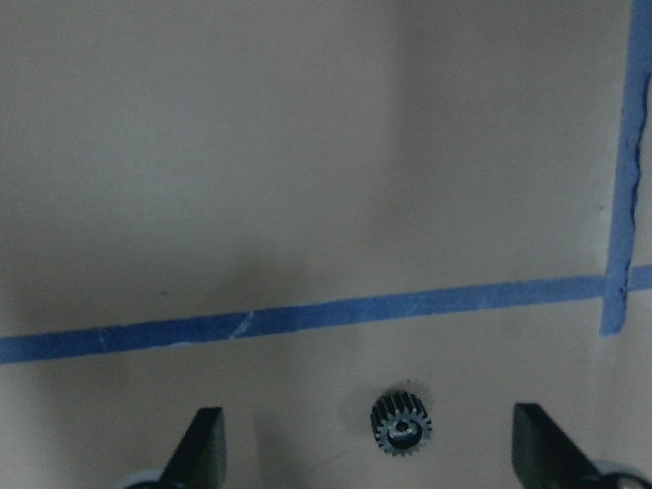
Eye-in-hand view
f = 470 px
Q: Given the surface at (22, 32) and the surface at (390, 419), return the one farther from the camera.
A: It would be the surface at (390, 419).
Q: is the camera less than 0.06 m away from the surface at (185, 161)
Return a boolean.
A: false
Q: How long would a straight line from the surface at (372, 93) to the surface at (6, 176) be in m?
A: Close to 0.116 m.
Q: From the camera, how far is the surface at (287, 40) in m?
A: That's 0.143 m.
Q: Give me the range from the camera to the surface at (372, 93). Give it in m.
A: Estimated at 0.149 m.
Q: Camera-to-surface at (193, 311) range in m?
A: Its depth is about 0.163 m.
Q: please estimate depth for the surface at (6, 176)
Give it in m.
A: Looks like 0.145 m.
